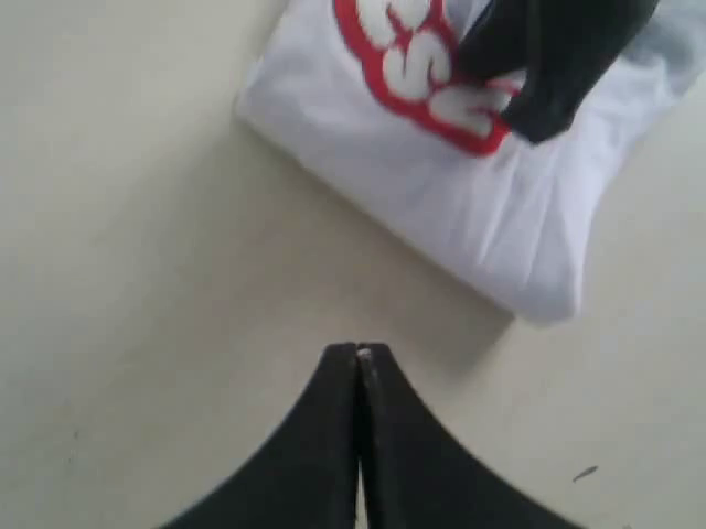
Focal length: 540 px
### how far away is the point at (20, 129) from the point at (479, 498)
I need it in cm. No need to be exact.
About 34 cm.

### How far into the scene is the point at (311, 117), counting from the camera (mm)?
About 313 mm.

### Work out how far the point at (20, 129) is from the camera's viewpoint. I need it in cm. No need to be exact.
About 32 cm.

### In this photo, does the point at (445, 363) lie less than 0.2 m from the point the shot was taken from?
No.

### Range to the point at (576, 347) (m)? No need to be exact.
About 0.29 m.

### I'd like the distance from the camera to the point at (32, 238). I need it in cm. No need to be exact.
About 31 cm.

